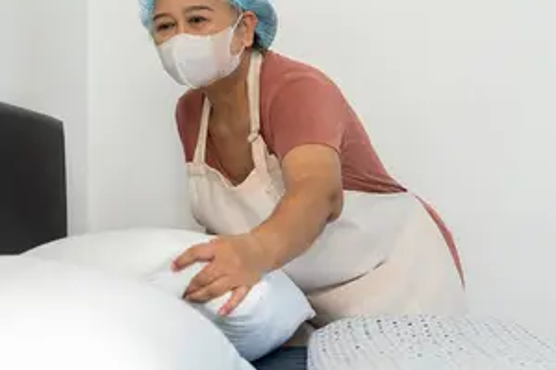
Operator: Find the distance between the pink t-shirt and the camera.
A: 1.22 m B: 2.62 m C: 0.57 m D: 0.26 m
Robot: B
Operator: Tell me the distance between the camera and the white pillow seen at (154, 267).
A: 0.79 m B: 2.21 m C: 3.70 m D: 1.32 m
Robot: B
